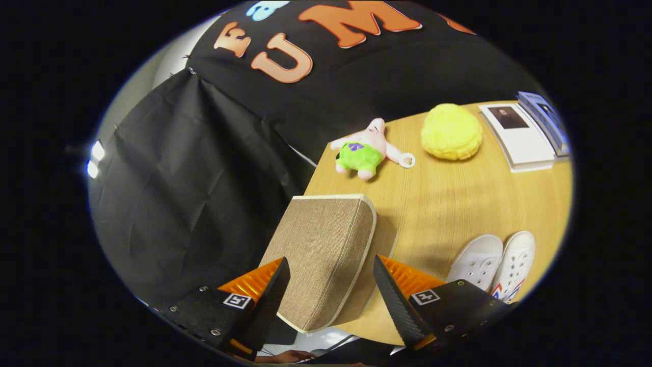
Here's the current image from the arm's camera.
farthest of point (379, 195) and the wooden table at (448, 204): Point (379, 195)
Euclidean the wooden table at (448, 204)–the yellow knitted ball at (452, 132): 8 inches
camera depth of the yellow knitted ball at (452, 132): 11 inches
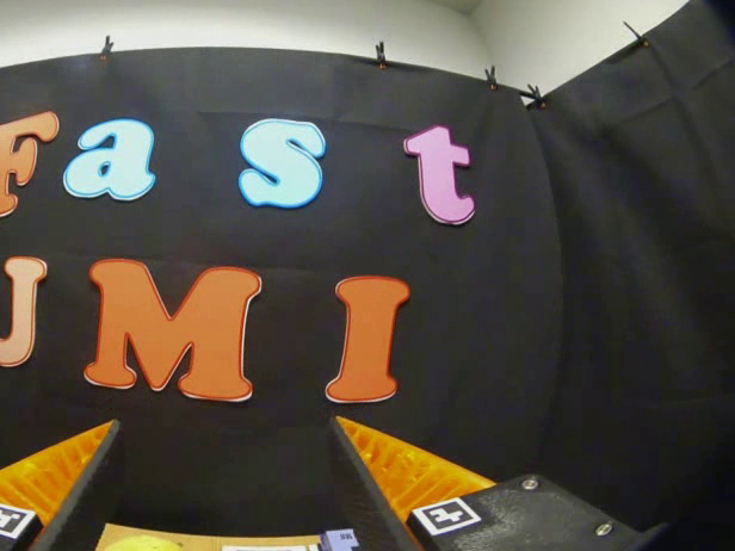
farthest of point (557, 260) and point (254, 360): Point (557, 260)
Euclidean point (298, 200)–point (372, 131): 11 inches
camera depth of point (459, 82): 42 inches
